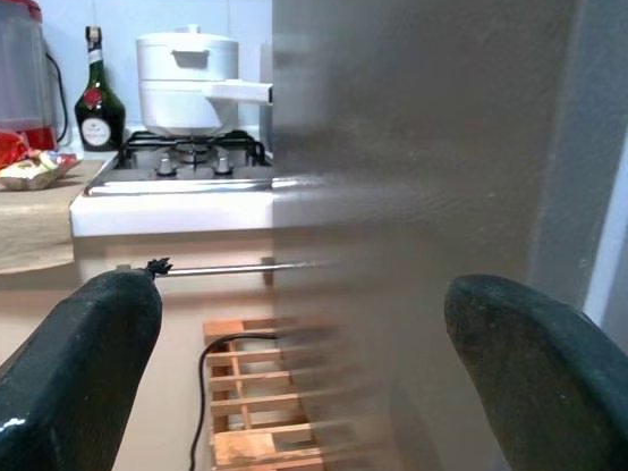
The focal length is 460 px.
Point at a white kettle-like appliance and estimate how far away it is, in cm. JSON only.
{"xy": [191, 87], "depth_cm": 80.7}
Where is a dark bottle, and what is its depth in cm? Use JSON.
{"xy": [100, 110], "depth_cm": 91.8}
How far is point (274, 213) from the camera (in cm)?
54.9
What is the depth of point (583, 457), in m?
0.063
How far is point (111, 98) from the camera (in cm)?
93.3
